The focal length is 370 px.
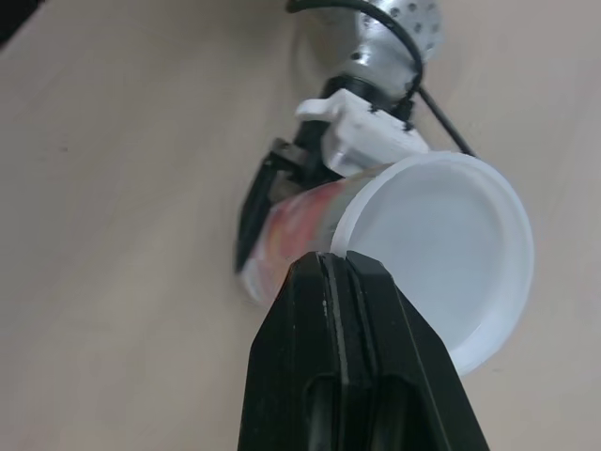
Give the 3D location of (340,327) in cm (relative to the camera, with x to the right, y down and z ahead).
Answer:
(0.7, 1.8, 6.5)

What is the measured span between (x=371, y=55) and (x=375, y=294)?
0.188 m

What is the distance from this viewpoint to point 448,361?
0.205 feet

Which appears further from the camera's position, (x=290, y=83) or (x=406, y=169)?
(x=290, y=83)

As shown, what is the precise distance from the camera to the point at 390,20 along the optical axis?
0.212 meters

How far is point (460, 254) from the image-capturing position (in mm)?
122

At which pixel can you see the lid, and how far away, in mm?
[441,250], 121 mm

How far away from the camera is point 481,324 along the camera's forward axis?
0.406 ft

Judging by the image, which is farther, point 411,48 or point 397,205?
point 411,48

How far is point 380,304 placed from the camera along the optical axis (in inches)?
2.68

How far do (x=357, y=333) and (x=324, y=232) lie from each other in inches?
2.13

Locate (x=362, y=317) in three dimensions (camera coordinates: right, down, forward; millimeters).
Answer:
(11, 16, 66)

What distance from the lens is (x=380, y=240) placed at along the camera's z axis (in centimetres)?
11.6

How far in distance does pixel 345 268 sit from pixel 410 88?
0.192 m

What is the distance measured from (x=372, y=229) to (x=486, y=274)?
0.045 metres

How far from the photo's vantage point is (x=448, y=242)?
121mm

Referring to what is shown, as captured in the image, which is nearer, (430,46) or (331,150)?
(331,150)

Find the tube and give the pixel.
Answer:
[296, 220]

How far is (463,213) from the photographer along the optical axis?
0.118 m
